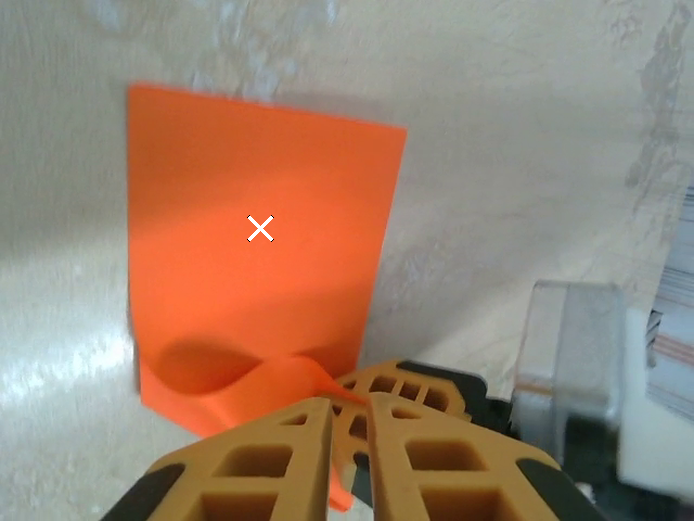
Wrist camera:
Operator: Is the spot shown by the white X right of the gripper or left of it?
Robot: Left
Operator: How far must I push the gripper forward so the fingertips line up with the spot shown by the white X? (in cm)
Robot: About 6.9 cm
